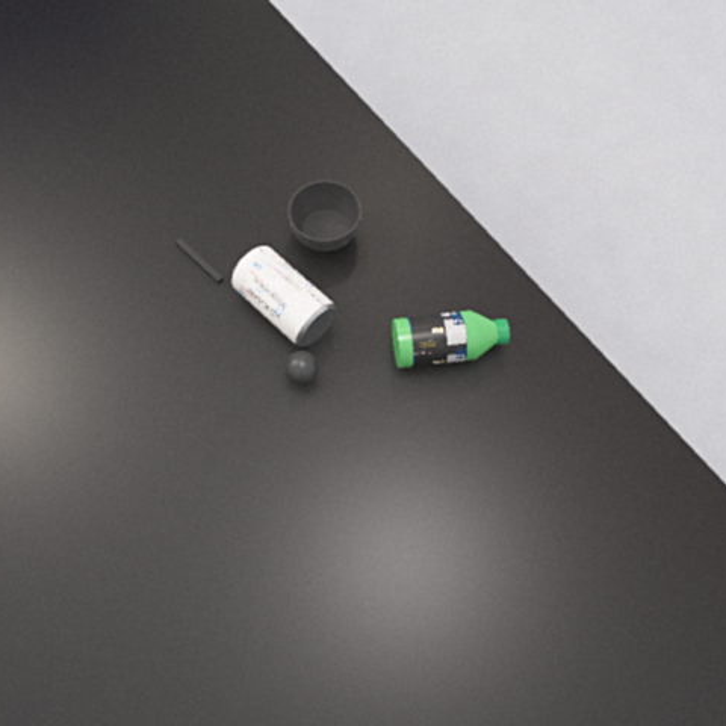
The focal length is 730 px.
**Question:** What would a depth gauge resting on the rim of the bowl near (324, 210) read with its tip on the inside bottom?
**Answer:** 4.1 cm

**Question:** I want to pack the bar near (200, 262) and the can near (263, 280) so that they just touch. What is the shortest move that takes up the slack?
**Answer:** 2.7 cm

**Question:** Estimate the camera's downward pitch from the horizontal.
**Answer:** 66°

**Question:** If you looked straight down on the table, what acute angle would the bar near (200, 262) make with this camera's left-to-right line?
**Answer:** 44°

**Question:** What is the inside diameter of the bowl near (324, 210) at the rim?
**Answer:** 8.8 cm

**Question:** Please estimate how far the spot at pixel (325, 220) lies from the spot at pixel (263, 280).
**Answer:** 15.3 cm

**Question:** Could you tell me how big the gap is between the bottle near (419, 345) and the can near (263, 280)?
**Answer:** 7.0 cm

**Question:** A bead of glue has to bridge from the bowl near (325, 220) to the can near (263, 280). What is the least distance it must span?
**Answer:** 3.7 cm

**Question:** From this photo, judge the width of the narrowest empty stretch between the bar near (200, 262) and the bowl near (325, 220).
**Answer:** 10.7 cm

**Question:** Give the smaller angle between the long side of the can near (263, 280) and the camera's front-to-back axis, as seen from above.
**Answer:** 48°

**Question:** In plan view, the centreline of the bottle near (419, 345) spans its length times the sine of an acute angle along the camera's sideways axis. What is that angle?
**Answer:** 80°

